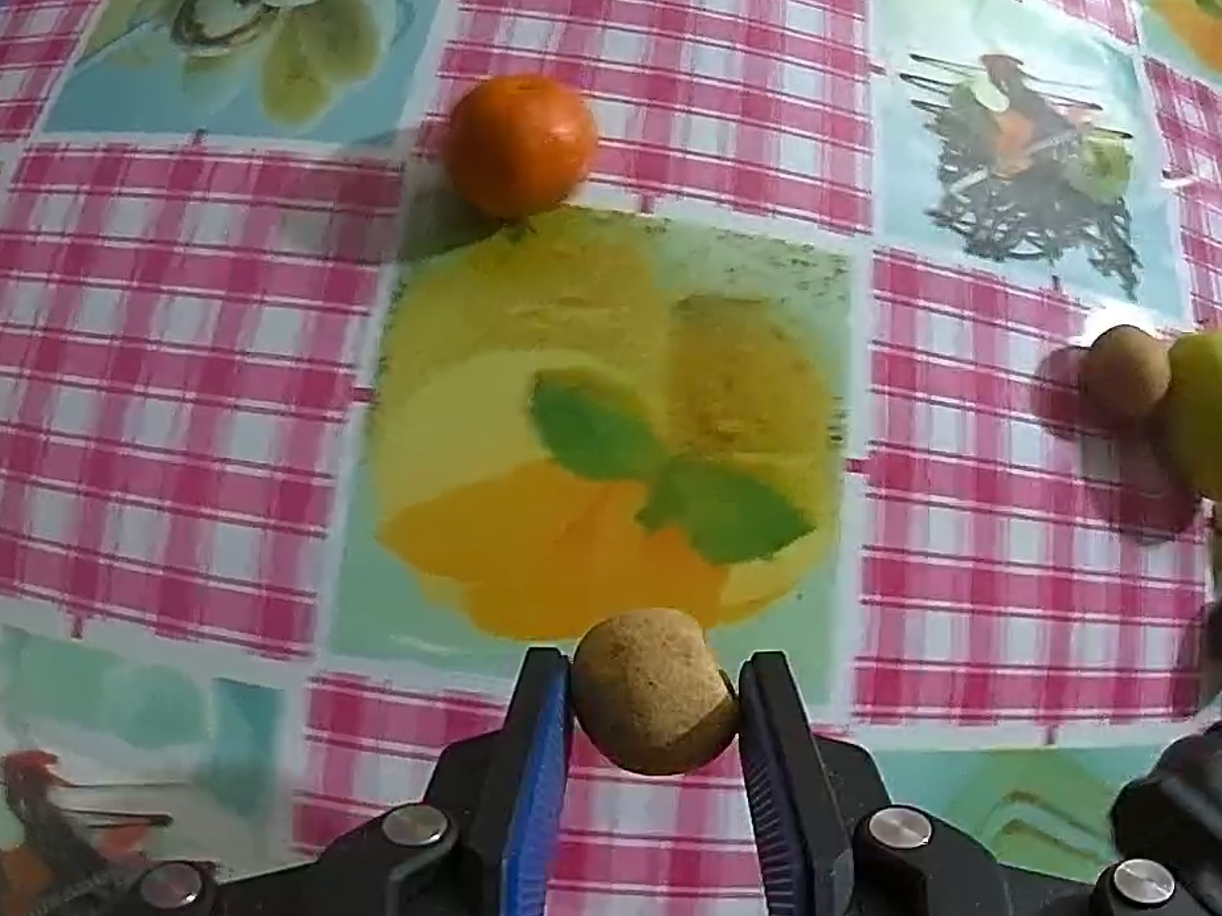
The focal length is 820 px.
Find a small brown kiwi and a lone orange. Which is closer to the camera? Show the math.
Small brown kiwi: at (656, 692), depth ≈ 10.6 cm
Lone orange: at (523, 146), depth ≈ 16.6 cm
Compare the depths: 10.6 < 16.6
Closer: small brown kiwi
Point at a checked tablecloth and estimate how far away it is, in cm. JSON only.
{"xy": [170, 348], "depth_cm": 17.2}
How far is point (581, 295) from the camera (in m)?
0.191
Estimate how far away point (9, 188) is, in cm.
17.1
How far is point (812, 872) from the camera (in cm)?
7.2
